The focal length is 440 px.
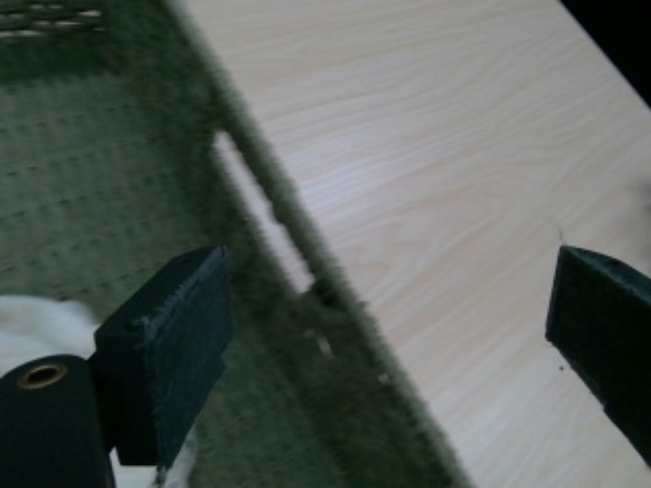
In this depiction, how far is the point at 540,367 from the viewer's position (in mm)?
308

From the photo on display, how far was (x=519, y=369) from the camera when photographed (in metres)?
0.301

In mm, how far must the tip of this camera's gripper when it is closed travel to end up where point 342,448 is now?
142

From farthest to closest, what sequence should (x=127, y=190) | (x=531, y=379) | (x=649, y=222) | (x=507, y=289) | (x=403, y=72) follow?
(x=649, y=222) → (x=403, y=72) → (x=507, y=289) → (x=531, y=379) → (x=127, y=190)

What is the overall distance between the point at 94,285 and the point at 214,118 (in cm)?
11.4

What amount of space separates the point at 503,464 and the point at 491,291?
116 millimetres

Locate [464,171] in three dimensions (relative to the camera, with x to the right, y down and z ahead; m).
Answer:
(0.118, -0.061, 0.364)

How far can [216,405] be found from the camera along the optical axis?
226mm

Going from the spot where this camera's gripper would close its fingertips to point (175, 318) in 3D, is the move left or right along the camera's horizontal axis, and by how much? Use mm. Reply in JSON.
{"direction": "left", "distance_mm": 41}

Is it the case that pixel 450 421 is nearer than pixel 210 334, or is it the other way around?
pixel 210 334

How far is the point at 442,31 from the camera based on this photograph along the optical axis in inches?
17.24

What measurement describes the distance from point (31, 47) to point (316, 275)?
0.249 meters

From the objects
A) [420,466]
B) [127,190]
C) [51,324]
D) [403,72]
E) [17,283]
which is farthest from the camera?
[403,72]

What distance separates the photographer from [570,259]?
3.43 inches

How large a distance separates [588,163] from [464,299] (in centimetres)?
24.3

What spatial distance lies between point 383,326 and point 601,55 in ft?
1.653

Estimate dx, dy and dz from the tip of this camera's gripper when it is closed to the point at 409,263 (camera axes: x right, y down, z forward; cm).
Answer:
(4.3, 0.7, 19.6)

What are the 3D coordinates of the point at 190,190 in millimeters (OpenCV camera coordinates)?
(-78, -31, 259)

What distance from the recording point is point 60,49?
0.282 m

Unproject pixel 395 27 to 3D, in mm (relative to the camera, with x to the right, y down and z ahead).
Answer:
(67, -206, 414)

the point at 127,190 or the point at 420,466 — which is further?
the point at 127,190

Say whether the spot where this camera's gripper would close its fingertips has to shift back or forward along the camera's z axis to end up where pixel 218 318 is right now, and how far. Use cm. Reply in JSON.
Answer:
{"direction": "back", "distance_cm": 2.2}

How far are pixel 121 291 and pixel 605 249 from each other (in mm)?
394

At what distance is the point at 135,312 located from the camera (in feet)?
0.230

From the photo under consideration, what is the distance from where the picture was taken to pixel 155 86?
23.9cm

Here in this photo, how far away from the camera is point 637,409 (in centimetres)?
7.0

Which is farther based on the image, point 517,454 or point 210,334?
point 517,454
